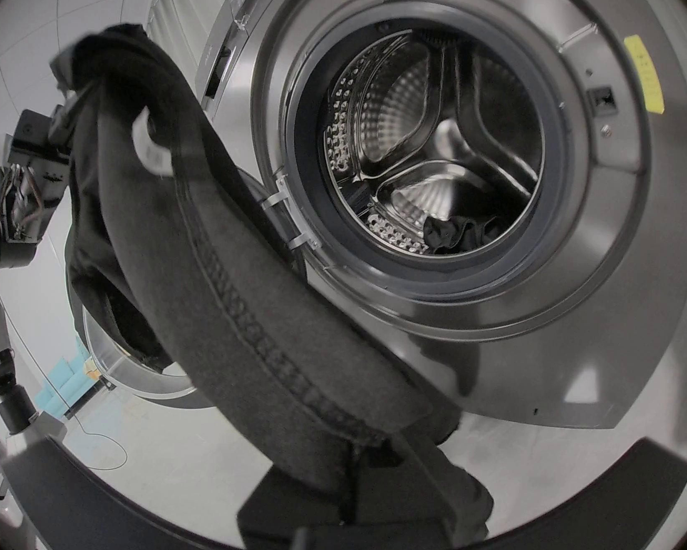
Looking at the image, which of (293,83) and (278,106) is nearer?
(293,83)

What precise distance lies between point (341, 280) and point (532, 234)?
0.284 metres

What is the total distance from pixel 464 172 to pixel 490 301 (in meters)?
0.307

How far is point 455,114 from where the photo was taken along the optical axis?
0.325m

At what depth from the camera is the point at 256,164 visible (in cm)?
31.5

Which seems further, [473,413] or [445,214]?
[445,214]

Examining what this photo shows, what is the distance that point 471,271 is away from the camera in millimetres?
230

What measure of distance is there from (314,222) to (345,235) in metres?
0.053

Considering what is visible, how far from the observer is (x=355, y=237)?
353 mm

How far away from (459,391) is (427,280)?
0.221m

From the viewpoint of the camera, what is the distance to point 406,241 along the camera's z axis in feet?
1.728

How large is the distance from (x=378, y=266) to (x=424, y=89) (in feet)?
1.253

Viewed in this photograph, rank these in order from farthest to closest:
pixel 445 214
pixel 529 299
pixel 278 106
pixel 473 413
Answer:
pixel 445 214
pixel 473 413
pixel 278 106
pixel 529 299

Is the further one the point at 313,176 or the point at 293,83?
the point at 313,176

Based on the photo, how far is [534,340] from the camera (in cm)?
19.0

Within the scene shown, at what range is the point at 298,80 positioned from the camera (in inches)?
7.52

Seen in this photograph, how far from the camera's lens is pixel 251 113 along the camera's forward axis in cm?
25.6

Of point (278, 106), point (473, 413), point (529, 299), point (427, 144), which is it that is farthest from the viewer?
point (427, 144)

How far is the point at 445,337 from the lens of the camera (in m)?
0.278

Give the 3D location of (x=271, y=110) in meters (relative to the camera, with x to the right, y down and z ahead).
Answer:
(-0.101, -0.230, 0.248)

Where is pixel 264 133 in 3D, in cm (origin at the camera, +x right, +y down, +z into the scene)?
(-12.0, -21.5, 27.9)

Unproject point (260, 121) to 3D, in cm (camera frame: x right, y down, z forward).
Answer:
(-12.5, -23.1, 26.9)

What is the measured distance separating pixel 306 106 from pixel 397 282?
0.261 metres
